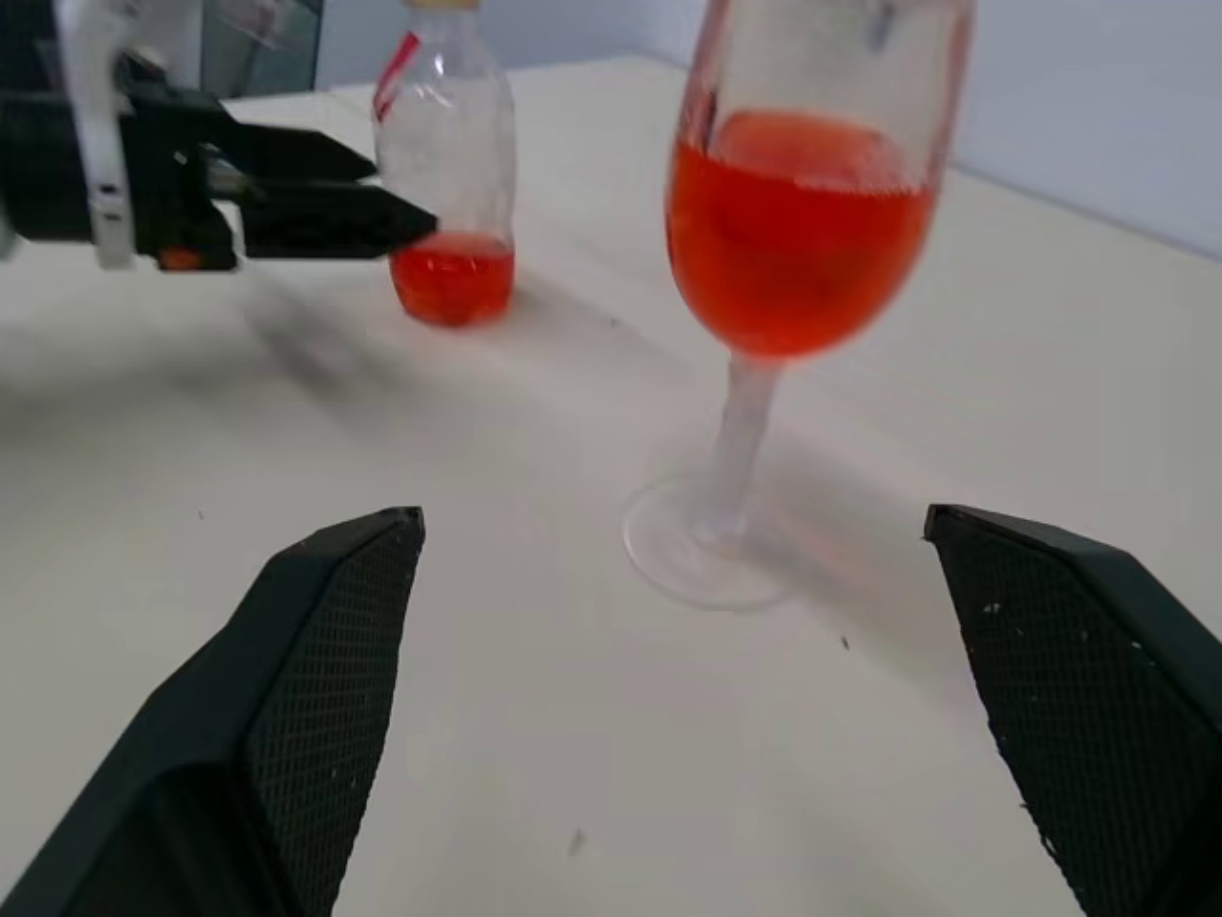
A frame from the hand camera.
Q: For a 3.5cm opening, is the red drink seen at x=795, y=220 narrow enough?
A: No.
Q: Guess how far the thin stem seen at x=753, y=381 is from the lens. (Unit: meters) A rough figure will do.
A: About 0.22m.
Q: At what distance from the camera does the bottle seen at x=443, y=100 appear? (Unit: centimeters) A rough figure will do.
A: About 31cm.
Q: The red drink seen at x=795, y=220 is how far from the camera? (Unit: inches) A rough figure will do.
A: About 7in.
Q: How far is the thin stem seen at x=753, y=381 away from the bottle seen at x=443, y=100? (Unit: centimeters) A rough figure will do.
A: About 20cm.
